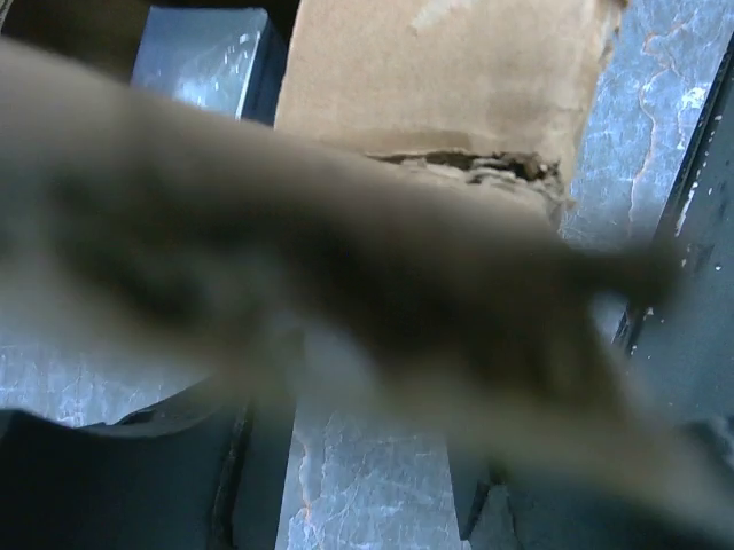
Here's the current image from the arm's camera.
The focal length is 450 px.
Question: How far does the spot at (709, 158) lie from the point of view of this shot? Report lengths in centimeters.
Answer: 24.5 cm from the camera.

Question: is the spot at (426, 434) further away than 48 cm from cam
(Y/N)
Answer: N

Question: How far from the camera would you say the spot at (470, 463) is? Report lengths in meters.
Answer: The depth is 0.099 m.

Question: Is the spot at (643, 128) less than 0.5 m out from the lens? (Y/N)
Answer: Y

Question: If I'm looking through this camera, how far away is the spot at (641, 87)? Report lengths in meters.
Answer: About 0.259 m.

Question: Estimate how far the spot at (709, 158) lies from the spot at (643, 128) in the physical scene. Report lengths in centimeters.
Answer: About 3.7 cm, straight-line.

